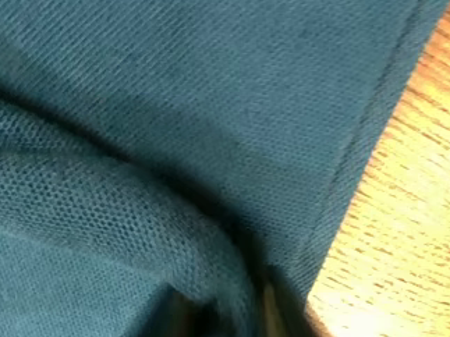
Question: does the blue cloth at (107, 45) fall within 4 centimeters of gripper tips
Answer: no

